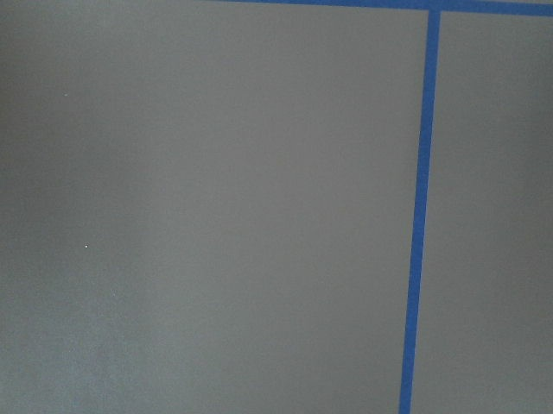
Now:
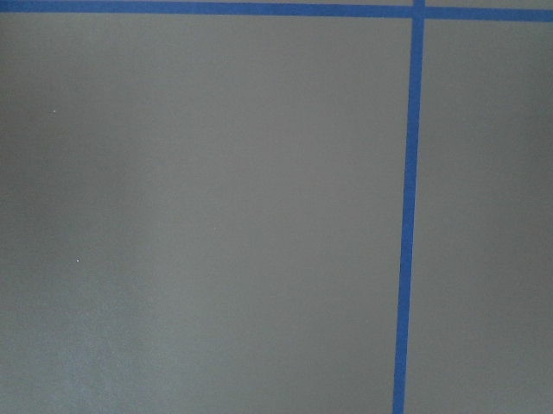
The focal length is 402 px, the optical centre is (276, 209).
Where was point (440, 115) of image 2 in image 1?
[454, 108]
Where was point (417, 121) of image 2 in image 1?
[431, 113]
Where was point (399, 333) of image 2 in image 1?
[408, 326]
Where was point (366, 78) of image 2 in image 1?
[381, 69]
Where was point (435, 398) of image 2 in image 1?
[441, 393]
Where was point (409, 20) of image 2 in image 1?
[426, 12]
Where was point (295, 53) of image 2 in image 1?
[310, 42]
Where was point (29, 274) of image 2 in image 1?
[37, 259]
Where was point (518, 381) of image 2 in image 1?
[525, 377]
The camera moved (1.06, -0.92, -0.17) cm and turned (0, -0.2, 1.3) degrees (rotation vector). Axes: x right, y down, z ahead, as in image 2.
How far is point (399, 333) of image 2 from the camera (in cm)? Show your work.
Match in image 1: (408, 326)
Lens distortion: small
Without the rotation = (408, 326) rotated by (0, 0.2, -1.3) degrees = (412, 323)
Shift in x = 412 - 399 = 13 px
Pixels from centre = 412 - 276 = 136 px
Depth = (focal length * move right - pixels from centre * move ahead) / shift = (402 * 1.06 - 136 * (-0.17)) / 13 = (426.12 - (-23.12)) / 13 = 449.24 / 13 = 34.6 cm
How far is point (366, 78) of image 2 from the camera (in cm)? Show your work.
Match in image 1: (381, 69)
Lens distortion: small
Without the rotation = (381, 69) rotated by (0, 0.2, -1.3) degrees = (379, 67)
Shift in x = 379 - 366 = 13 px
Pixels from centre = 379 - 276 = 103 px
Depth = (focal length * move right - pixels from centre * move ahead) / shift = (402 * 1.06 - 103 * (-0.17)) / 13 = (426.12 - (-17.51)) / 13 = 443.63 / 13 = 34.1 cm
